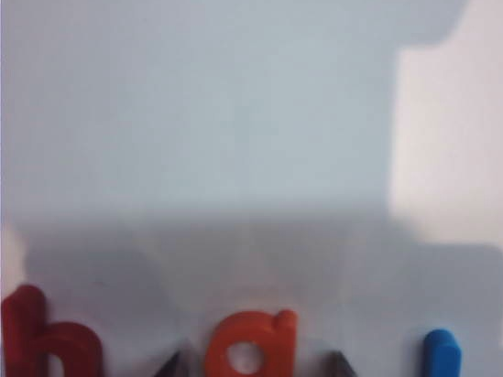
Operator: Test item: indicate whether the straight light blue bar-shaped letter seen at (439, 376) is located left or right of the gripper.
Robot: right
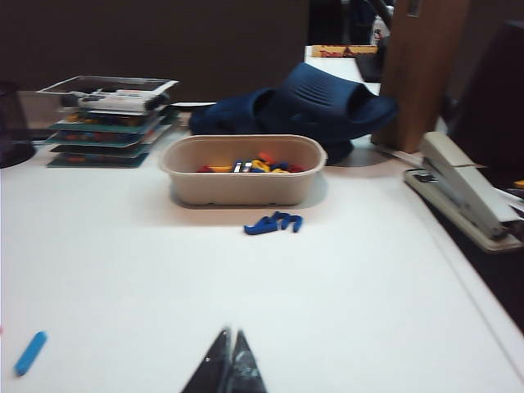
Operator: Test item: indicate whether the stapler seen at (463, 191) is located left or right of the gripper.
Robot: right
